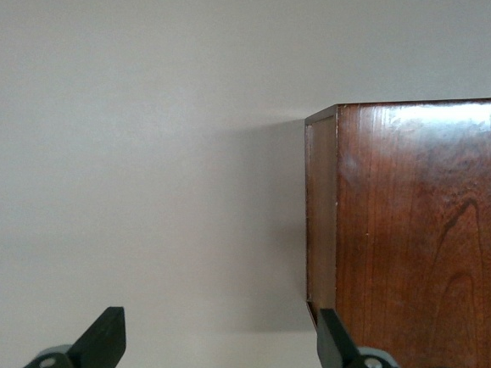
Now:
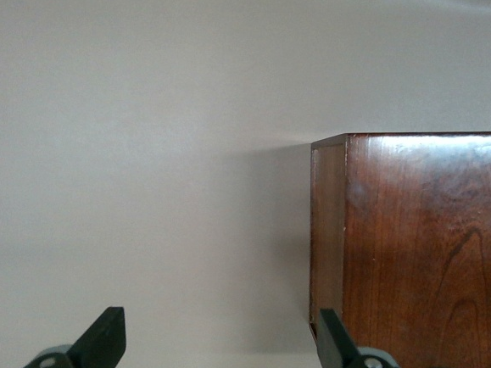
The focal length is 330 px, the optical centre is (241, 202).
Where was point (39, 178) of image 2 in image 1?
[30, 163]
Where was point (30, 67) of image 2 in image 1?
[14, 48]
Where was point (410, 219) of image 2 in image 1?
[404, 192]
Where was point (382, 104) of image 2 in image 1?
[377, 76]
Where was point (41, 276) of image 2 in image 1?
[37, 261]
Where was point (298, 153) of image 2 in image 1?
[292, 130]
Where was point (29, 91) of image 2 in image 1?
[14, 73]
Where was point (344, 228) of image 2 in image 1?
[336, 203]
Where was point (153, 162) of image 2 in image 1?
[144, 143]
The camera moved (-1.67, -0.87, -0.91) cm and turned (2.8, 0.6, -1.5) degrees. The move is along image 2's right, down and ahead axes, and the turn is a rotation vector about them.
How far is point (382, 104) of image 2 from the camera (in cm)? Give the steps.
Match in image 1: (377, 76)
Lens distortion: small
With the camera's turn undone = (377, 76) rotated by (-2.8, -0.6, 1.5) degrees = (374, 98)
Parallax in x = 374 - 382 = -8 px, too small to triangulate
Estimated depth ≈ 58.2 cm
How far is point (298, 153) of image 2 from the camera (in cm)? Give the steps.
Match in image 1: (292, 130)
Lens distortion: small
With the camera's turn undone = (292, 130) rotated by (-2.8, -0.6, 1.5) degrees = (290, 148)
Parallax in x = 290 - 298 = -8 px, too small to triangulate
Estimated depth ≈ 59.4 cm
